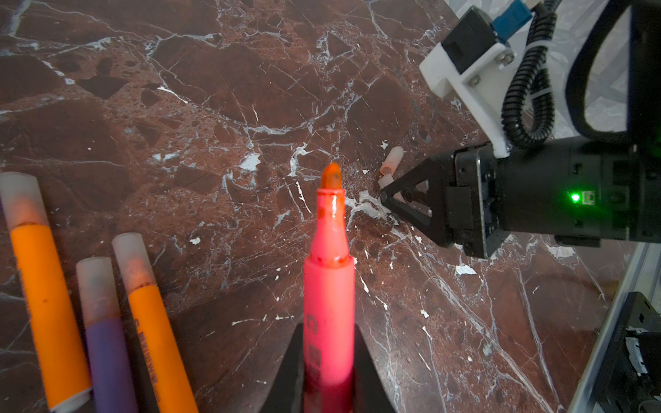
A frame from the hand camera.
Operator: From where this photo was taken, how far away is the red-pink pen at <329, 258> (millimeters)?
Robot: Estimated at 61 millimeters.
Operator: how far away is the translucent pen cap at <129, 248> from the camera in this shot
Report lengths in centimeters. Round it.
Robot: It's about 15 centimeters away.
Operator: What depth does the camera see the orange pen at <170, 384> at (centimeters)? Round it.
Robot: Looks like 13 centimeters.
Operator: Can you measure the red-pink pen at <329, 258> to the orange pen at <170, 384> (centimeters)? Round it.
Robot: About 14 centimeters, straight-line.
